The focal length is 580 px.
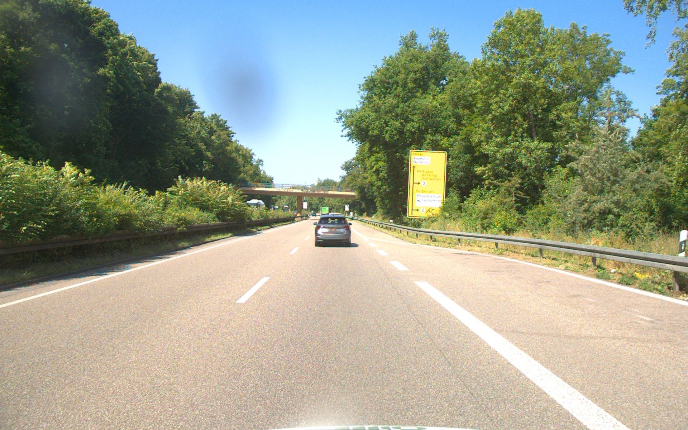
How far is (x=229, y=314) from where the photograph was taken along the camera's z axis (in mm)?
8658

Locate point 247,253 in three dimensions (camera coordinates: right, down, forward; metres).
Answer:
(-3.84, 1.49, 21.71)

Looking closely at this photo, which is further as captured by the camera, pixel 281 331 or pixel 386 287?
pixel 386 287

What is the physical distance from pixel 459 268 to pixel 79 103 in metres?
50.8

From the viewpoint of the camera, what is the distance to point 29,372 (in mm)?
5447

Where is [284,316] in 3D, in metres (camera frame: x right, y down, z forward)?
(-0.96, 1.49, 8.58)

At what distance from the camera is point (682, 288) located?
1270 cm

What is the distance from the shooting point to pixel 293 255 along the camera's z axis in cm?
2132

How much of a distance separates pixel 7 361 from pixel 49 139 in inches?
2098

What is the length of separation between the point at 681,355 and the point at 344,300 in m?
5.36

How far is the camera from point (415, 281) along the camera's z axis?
13425mm

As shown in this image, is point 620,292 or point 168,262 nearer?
point 620,292

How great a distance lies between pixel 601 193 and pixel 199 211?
71.1 ft

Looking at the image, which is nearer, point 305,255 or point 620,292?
point 620,292

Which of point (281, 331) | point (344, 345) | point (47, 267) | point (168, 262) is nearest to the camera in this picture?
point (344, 345)

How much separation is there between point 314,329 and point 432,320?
1881 millimetres

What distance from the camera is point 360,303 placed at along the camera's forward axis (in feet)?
32.5

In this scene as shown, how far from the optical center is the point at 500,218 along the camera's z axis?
93.4 ft

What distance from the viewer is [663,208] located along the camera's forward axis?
62.6 feet

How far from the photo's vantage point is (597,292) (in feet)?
39.3

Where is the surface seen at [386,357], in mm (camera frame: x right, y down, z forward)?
(395, 1498, 6254)

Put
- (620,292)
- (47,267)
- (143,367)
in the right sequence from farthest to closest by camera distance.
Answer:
(47,267) → (620,292) → (143,367)

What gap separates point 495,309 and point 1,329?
720 cm
